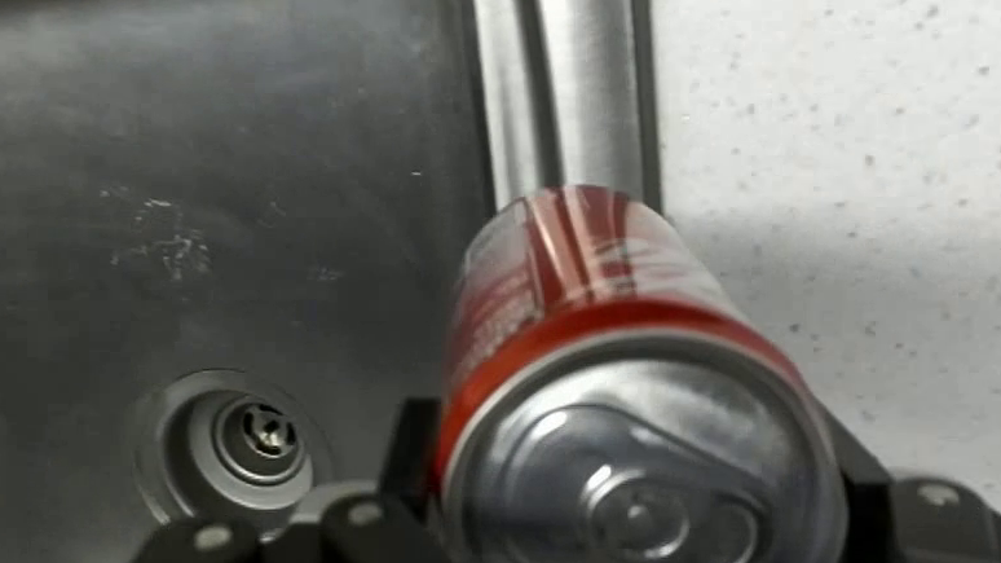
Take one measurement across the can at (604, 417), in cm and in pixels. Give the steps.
Actual size ≈ 5.4 cm
Edges: (445, 402), (830, 439)
Apparent size = √((830 - 445)² + (439 - 402)²) = 387 px
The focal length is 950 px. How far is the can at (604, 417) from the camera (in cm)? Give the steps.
Distance from the camera = focal length · actual size / apparent size = 950 · 5.4 / 387 = 13.3 cm
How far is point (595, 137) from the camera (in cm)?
27.8
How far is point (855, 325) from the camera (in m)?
0.290
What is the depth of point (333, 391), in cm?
42.5
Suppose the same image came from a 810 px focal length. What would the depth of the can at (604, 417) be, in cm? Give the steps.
Distance from the camera = focal length · actual size / apparent size = 810 · 5.4 / 387 = 11.3 cm
